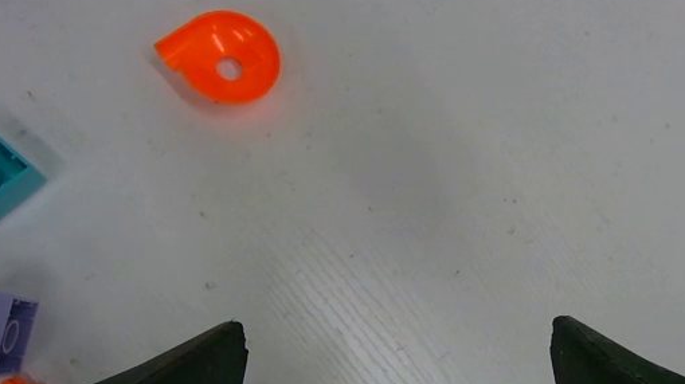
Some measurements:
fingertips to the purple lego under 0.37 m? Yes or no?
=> yes
